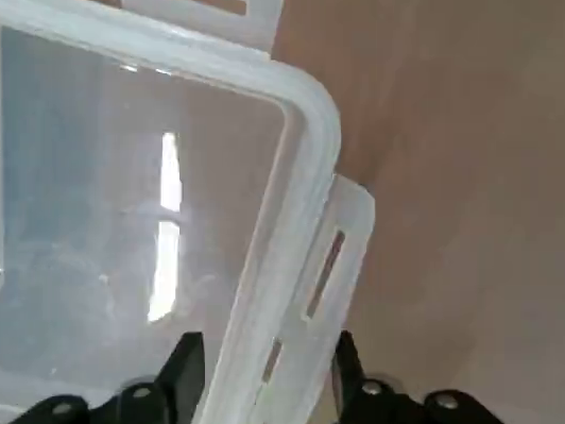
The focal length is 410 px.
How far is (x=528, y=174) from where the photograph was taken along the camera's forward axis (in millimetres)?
252

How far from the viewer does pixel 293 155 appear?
0.771ft

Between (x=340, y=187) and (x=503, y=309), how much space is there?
231mm

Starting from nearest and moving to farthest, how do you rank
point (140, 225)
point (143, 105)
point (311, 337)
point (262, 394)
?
point (311, 337) < point (262, 394) < point (143, 105) < point (140, 225)

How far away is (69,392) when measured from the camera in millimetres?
314

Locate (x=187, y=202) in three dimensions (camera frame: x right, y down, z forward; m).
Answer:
(-0.059, -0.006, 0.255)

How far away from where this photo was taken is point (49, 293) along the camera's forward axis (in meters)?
0.279

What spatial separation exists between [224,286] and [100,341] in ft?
0.332

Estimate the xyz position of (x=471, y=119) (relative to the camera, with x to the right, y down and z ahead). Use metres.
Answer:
(0.110, -0.054, 0.235)

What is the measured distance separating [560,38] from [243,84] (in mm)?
194

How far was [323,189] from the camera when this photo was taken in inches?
5.01

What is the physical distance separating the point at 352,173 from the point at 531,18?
4.94 inches

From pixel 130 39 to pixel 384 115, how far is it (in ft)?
0.519

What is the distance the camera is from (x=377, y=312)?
30.0cm

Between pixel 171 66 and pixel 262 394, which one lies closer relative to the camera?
pixel 171 66

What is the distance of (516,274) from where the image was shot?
287 millimetres

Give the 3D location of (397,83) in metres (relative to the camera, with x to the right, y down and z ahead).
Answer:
(0.064, -0.072, 0.226)

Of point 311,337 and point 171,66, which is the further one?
point 311,337

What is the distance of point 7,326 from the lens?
284mm

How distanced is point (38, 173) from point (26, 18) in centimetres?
15.9

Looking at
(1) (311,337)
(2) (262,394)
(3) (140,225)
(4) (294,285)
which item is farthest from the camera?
(3) (140,225)

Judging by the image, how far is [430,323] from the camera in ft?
1.002
